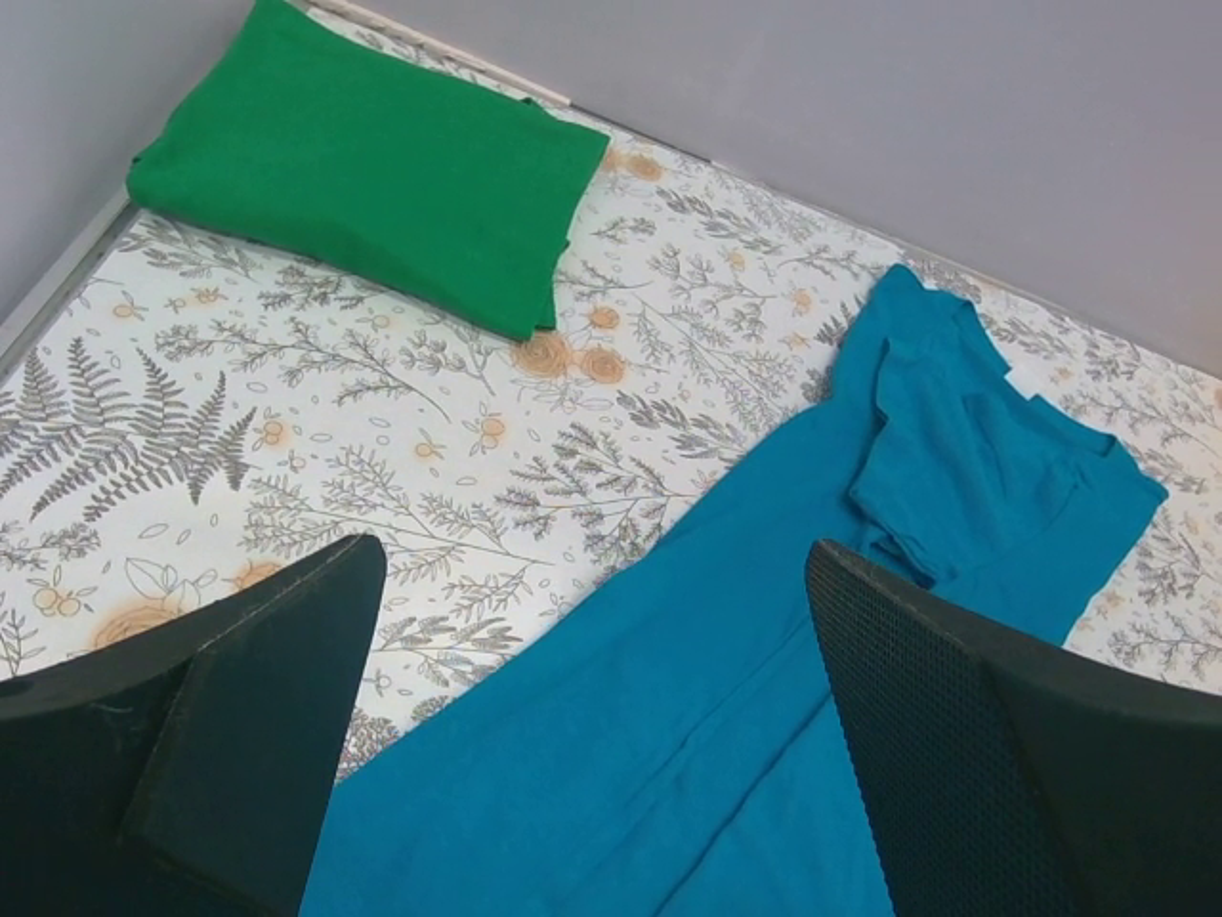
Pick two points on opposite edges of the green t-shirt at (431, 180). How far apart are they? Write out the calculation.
True size ≈ 24.3 cm
Edge pixels: (191, 95), (567, 229)
Size in pixels = sqrt((567 - 191)^2 + (229 - 95)^2) = 399 px
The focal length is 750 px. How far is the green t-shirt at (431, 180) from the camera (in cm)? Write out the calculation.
Depth = focal length * true size / size in pixels = 750 * 24.3 / 399 = 45.7 cm
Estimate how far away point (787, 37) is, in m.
0.54
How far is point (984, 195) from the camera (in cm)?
61.3
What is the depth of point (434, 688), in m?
0.35
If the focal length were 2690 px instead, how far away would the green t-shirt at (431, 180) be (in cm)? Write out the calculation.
Depth = focal length * true size / size in pixels = 2690 * 24.3 / 399 = 163.8 cm
